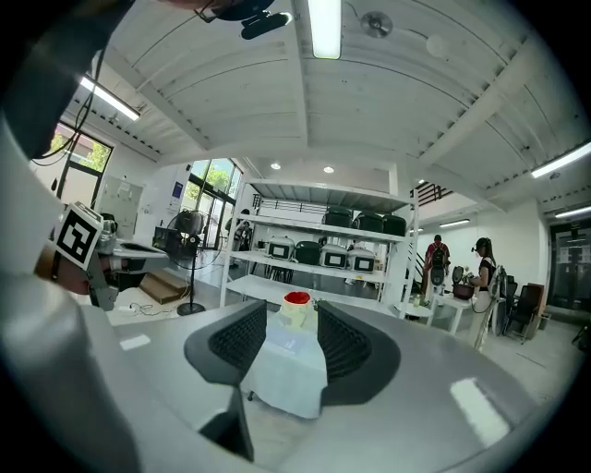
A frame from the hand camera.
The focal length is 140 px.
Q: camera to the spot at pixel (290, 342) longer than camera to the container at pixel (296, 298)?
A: no
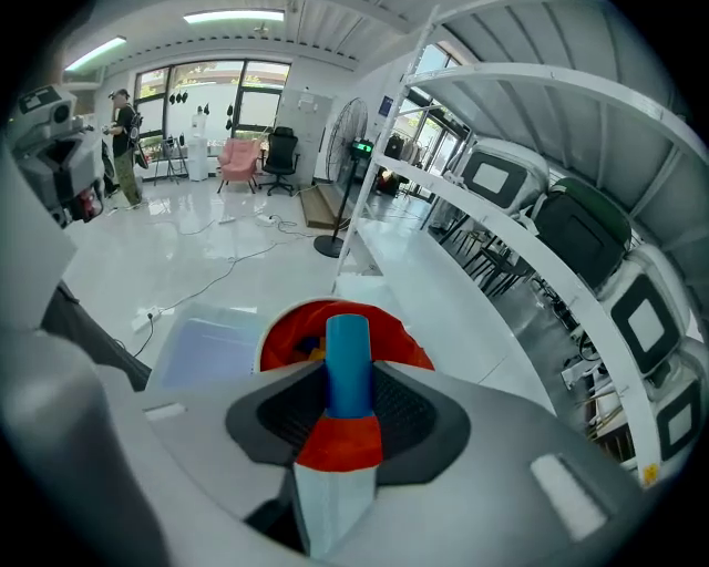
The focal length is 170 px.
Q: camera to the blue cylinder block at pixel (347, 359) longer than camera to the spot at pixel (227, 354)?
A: no
